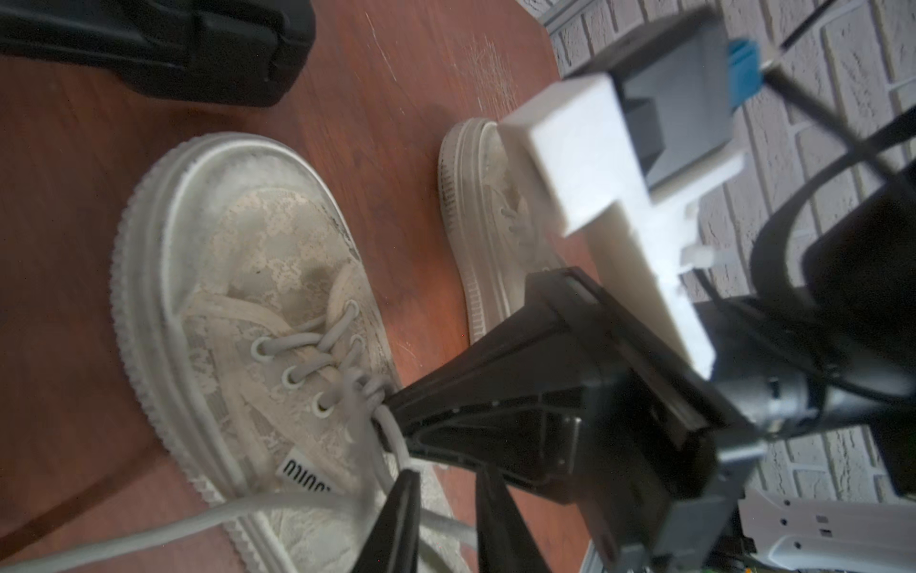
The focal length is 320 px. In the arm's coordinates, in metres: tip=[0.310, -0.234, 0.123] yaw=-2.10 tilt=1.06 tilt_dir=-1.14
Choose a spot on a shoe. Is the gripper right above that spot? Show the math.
Shoe: pixel (501, 249)
Going straight down, the gripper lands at: (376, 464)
Error right in the image ≈ 0.121 m
Error up in the image ≈ 0.133 m
Image right, in the arm's axes = (cos(yaw), sin(yaw)) = (cos(-2.10), sin(-2.10)) = (-0.505, -0.863)
Image up, in the arm's axes = (-sin(yaw), cos(yaw)) = (0.863, -0.505)
Move = error right × image right + error up × image up = 0.121 × (-0.505, -0.863) + 0.133 × (0.863, -0.505) = (0.054, -0.172) m
Goal = tip + move = (0.310, -0.234) + (0.054, -0.172) = (0.364, -0.406) m
Length of the move = √(0.054² + (-0.172)²) = 0.180 m
Lined up (within 0.02 m)? 0.180 ≥ 0.02, so no
